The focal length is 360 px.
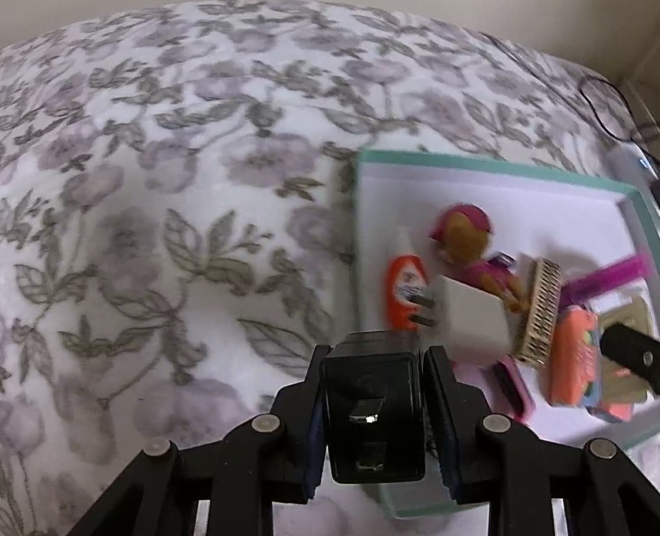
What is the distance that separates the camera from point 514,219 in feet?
0.857

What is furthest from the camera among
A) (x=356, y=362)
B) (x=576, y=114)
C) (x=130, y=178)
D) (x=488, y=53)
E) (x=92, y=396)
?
(x=488, y=53)

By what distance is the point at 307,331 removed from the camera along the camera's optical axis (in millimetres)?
219

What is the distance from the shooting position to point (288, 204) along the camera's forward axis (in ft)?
0.836

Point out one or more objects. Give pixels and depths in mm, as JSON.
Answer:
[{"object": "floral blanket", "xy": [114, 226], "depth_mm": 238}, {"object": "black charger", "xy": [373, 417], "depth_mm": 92}]

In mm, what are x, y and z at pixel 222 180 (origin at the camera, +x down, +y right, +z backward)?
(-65, -83, -259)

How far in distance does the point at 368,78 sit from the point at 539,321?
26.9 cm

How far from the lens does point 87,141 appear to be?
0.882 feet

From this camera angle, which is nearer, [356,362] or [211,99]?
[356,362]

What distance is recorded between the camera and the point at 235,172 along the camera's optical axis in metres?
0.263

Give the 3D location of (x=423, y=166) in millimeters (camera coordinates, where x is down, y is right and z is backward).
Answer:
(-76, 68, -254)

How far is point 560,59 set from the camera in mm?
401

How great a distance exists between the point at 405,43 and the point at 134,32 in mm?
354

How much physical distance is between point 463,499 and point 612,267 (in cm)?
21.9

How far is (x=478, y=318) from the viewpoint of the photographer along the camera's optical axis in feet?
0.576

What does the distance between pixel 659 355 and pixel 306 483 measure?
132 mm

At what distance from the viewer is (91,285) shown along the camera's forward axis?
0.715 feet
